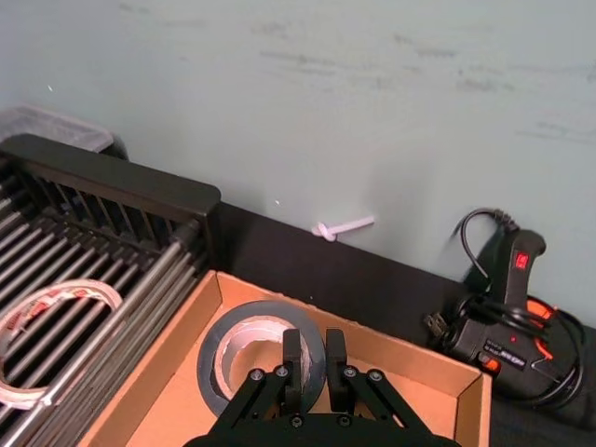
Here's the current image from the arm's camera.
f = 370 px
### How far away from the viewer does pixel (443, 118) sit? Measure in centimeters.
24.6 cm

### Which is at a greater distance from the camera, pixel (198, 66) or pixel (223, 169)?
pixel (223, 169)

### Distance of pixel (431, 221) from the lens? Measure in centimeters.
30.5 cm

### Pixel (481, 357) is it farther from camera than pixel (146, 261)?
no

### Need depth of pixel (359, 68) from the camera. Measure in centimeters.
24.9 cm

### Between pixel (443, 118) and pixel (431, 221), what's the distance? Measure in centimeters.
9.1 cm

